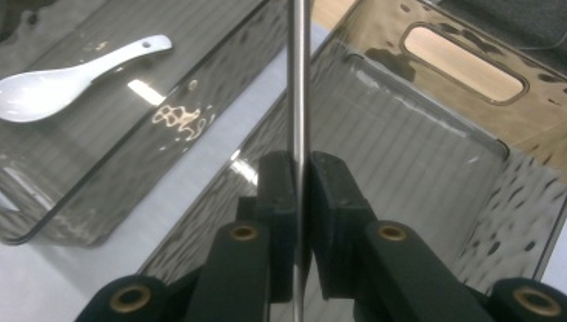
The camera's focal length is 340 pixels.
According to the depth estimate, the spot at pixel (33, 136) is 24.0 centimetres from the camera.
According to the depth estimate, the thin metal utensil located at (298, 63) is 9.1 centimetres from the camera.
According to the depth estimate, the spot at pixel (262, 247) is 6.5 centimetres from the camera.
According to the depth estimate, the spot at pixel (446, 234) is 24.1 centimetres from the camera.
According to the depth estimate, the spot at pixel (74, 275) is 21.6 centimetres from the camera.
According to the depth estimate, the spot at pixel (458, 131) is 26.6 centimetres from the camera.
